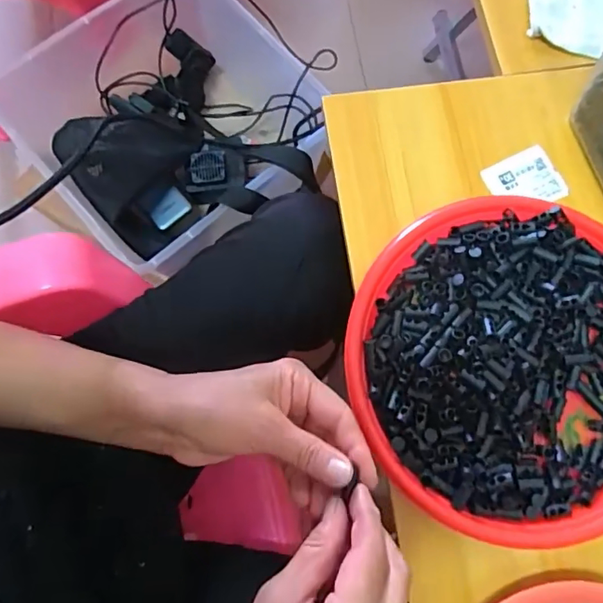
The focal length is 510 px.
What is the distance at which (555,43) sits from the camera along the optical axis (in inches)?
16.98

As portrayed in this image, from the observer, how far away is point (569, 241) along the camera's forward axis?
37.0 centimetres

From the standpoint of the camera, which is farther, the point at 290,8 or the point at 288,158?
the point at 290,8

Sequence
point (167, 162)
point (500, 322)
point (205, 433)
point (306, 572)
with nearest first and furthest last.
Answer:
1. point (306, 572)
2. point (205, 433)
3. point (500, 322)
4. point (167, 162)

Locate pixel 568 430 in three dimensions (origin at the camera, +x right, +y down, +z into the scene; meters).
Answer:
(0.198, 0.095, 0.364)

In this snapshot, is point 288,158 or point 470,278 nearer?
point 470,278

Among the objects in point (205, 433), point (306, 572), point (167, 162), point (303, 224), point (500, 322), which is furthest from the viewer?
point (167, 162)

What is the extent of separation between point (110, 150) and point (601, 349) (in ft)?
1.926

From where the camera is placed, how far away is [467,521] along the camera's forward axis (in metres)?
0.330

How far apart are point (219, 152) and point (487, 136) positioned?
35.7 centimetres

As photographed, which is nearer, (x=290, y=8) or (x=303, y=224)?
(x=303, y=224)

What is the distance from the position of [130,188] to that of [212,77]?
0.221 meters

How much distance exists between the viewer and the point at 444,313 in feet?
1.201

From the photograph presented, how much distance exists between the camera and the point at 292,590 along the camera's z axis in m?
0.260

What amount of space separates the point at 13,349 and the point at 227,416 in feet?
0.492

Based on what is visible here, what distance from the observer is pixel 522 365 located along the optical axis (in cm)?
35.4

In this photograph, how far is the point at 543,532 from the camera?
32.8 cm

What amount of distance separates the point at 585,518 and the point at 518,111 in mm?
329

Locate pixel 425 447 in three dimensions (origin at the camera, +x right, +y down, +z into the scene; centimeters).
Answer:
(8.6, 10.0, 34.7)

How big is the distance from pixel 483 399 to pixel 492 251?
11.0 centimetres

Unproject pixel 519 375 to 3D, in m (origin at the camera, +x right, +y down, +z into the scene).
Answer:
(0.156, 0.053, 0.355)

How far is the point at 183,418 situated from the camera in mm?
295

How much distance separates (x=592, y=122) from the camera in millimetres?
386
